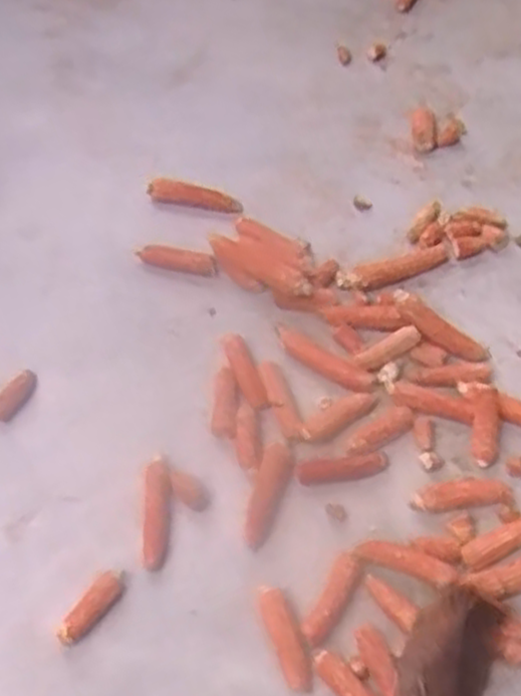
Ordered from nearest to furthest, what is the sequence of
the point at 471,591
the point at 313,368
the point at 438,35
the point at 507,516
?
the point at 471,591 → the point at 507,516 → the point at 313,368 → the point at 438,35

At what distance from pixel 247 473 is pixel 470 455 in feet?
1.121

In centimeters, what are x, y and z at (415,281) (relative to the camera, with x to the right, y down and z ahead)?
(26.6, -11.4, 141.7)

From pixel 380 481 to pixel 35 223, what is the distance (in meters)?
0.810

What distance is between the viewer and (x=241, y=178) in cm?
172.6

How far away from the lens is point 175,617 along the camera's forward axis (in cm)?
114.7

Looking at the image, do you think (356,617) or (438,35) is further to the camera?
(438,35)

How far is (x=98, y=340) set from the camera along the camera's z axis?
1.439m

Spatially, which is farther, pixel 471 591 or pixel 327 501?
pixel 327 501

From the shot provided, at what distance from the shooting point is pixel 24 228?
5.071 ft

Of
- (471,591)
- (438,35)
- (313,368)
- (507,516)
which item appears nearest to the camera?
(471,591)

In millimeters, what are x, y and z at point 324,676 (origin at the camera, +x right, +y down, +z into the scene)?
(85, 440, 1081)

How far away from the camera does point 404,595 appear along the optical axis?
44.40 inches

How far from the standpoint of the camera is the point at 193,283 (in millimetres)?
1469

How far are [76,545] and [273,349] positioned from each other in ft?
1.493

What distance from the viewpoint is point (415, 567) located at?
1141 mm

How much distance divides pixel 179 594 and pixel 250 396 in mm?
338

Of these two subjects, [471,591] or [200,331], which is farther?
[200,331]

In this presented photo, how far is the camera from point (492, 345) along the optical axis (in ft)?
4.480

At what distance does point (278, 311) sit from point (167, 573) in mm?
473

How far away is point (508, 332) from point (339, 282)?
290mm

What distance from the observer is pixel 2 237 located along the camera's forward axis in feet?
5.003

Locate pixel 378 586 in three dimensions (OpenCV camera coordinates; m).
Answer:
(0.165, 0.334, 1.140)
